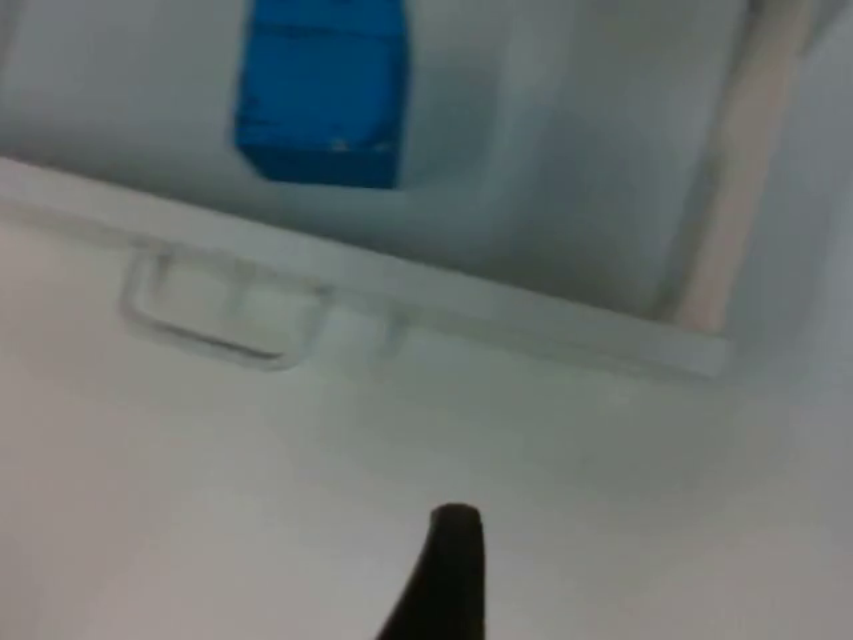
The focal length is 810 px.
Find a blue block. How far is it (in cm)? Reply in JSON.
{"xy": [323, 91], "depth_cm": 25.7}
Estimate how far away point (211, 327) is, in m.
0.311
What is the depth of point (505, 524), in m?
0.297
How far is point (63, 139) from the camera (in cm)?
32.4
